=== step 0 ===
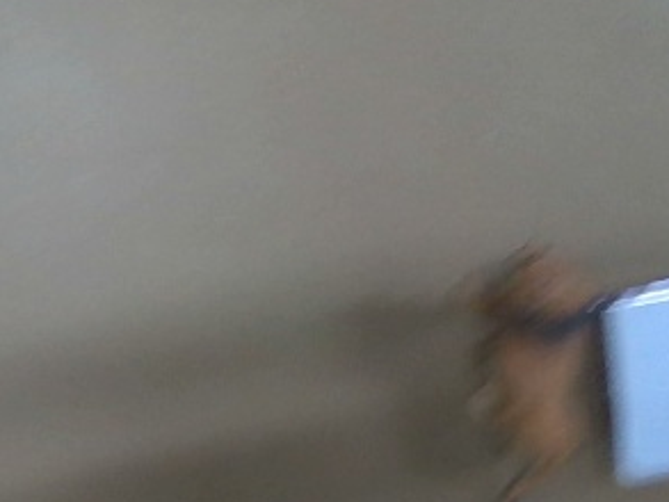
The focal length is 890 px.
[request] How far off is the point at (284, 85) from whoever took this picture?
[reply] 383mm
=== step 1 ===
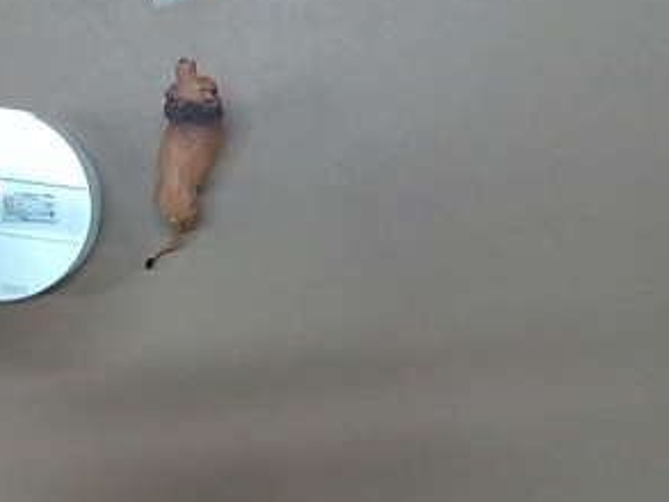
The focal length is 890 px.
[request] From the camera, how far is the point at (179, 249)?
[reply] 559mm
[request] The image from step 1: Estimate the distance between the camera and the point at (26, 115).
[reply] 510mm
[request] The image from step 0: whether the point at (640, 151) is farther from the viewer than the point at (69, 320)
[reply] Yes
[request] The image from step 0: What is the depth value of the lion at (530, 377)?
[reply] 388mm
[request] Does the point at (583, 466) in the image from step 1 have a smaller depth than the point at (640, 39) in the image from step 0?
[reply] No
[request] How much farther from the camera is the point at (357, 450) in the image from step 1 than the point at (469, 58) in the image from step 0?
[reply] 179mm
